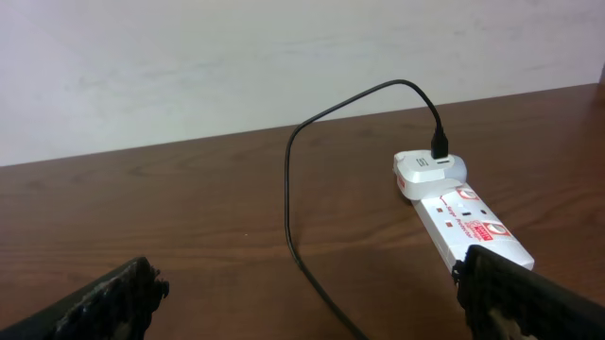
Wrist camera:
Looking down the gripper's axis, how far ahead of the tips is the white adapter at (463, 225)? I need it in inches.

6.6 in

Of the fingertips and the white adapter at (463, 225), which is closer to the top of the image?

the white adapter at (463, 225)

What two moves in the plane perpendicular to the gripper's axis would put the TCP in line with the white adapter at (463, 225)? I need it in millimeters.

right 153 mm and down 97 mm

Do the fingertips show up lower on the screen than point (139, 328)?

no

